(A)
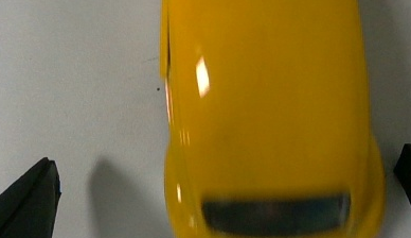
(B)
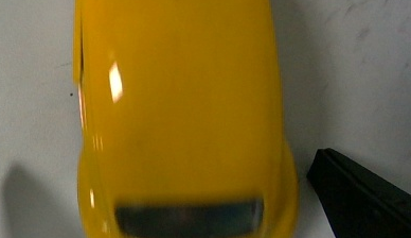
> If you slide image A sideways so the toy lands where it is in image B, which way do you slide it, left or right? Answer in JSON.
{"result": "left"}
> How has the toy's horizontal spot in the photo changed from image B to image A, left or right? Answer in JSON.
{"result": "right"}
